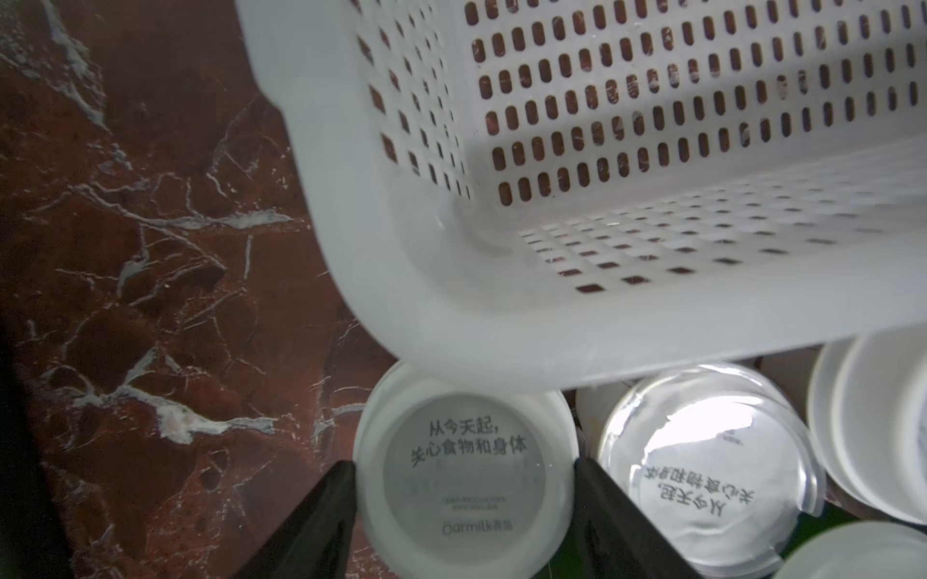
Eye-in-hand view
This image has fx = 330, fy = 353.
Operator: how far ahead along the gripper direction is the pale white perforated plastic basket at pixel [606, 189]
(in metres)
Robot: About 0.097 metres
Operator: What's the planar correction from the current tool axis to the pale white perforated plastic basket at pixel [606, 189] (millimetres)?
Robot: Right: 69 millimetres, up: 57 millimetres
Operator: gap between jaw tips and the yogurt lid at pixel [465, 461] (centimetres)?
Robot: About 0.5 centimetres
